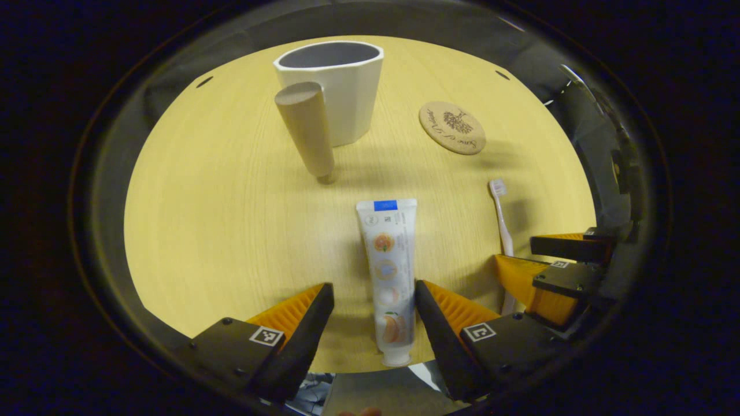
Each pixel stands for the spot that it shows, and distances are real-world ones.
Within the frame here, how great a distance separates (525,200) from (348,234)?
25.9 cm

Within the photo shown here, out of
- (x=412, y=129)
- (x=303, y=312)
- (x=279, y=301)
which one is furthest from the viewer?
(x=412, y=129)

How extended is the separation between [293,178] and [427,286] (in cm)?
17.3

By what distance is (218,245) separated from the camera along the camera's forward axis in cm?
15.1

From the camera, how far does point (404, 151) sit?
19.6 centimetres

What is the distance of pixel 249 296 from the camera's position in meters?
0.141

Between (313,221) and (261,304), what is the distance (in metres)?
0.117

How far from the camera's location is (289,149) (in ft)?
0.607

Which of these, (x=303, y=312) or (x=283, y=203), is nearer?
(x=303, y=312)

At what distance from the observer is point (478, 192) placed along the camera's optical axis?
19.3 centimetres

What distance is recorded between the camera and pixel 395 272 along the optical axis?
141mm

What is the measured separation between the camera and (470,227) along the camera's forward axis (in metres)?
0.182

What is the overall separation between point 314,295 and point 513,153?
0.343m

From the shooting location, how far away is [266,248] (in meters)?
0.157

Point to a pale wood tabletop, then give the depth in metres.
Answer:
(219, 230), 0.155 metres

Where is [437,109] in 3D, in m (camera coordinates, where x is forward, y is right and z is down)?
(0.217, 0.098, -0.166)

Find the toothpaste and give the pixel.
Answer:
(387,271)

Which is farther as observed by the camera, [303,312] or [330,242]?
[330,242]

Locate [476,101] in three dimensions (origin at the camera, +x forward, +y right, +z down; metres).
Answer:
(0.236, 0.194, -0.225)
